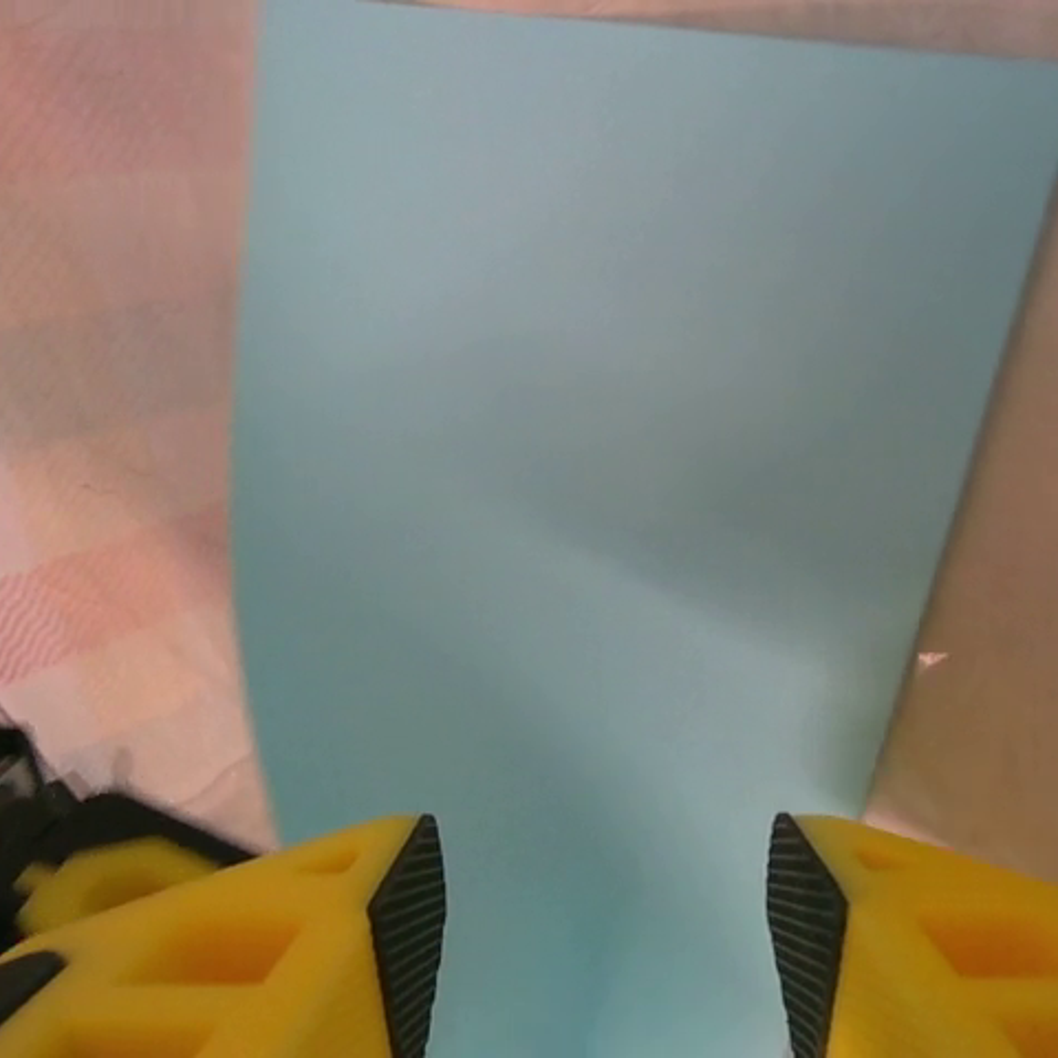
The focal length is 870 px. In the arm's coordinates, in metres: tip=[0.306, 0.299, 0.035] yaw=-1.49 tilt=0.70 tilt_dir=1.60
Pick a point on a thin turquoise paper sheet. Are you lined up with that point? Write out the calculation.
Thin turquoise paper sheet: pixel (624, 318)
Going straight down, the gripper lands at: (734, 741)
Error right in the image ≈ -0.017 m
Error up in the image ≈ 0.052 m
Image right, in the arm's axes = (cos(yaw), sin(yaw)) = (cos(-1.49), sin(-1.49)) = (0.081, -0.997)
Image up, in the arm's axes = (-sin(yaw), cos(yaw)) = (0.997, 0.081)
Move = error right × image right + error up × image up = -0.017 × (0.081, -0.997) + 0.052 × (0.997, 0.081) = (0.050, 0.021) m
Target = tip + move = (0.306, 0.299) + (0.050, 0.021) = (0.356, 0.320) m
Distance to move = √(0.050² + 0.021²) = 0.054 m
Lined up (within 0.02 m)? 0.054 ≥ 0.02, so no
